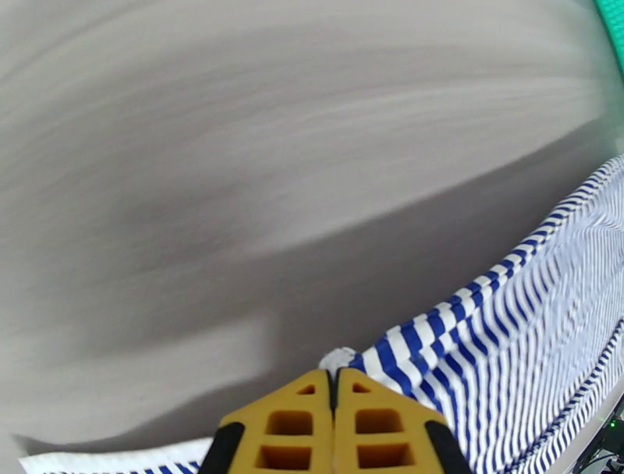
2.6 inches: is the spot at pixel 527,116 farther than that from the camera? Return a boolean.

true

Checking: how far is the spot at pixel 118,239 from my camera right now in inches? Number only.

3.8

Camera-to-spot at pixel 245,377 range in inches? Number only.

4.5

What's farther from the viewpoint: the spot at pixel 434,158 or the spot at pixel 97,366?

spot at pixel 434,158

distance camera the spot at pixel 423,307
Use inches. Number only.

5.4

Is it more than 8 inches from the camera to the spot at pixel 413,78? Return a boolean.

false

